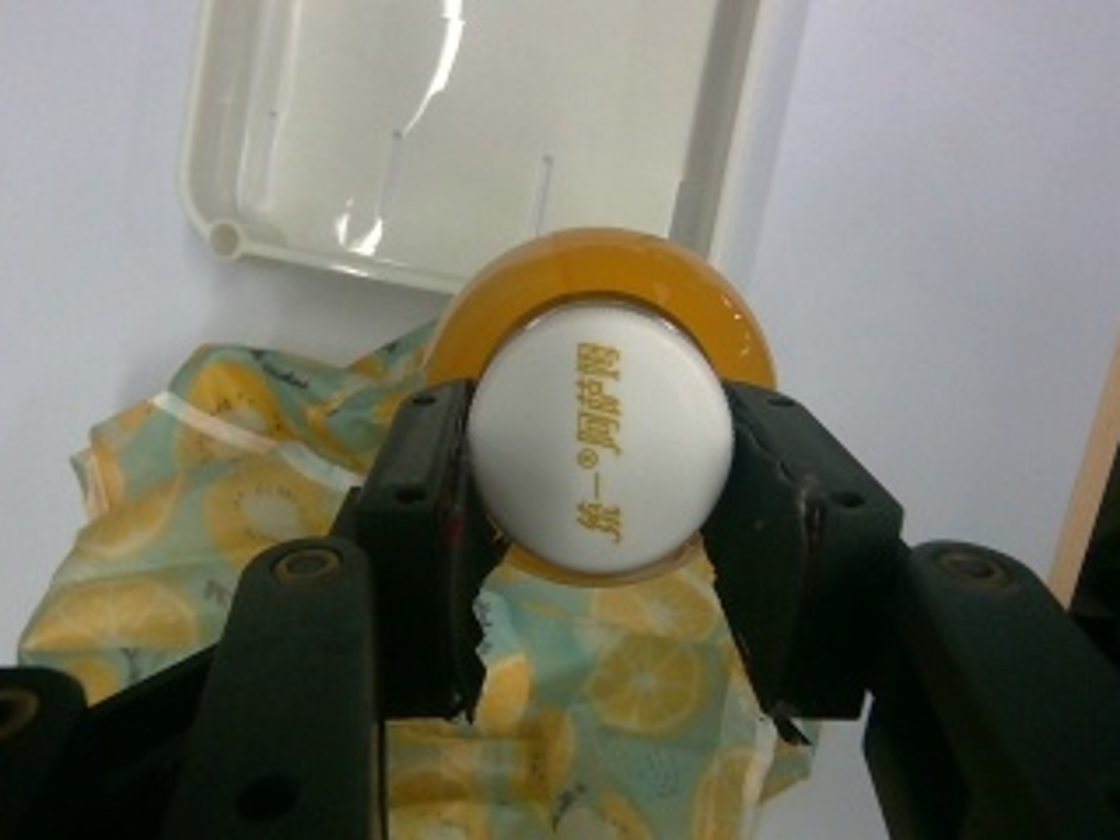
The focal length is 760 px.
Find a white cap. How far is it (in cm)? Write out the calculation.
Pixel: (600, 418)
Endpoints: (600, 306), (600, 575)
Size in pixels = 575 − 306 = 269 px
Actual size ≈ 3.2 cm
Distance = focal length × actual size ÷ size in pixels = 760 × 3.2 ÷ 269 = 9.0 cm
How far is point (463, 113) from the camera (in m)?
0.30
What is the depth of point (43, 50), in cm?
33.1
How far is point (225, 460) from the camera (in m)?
0.26
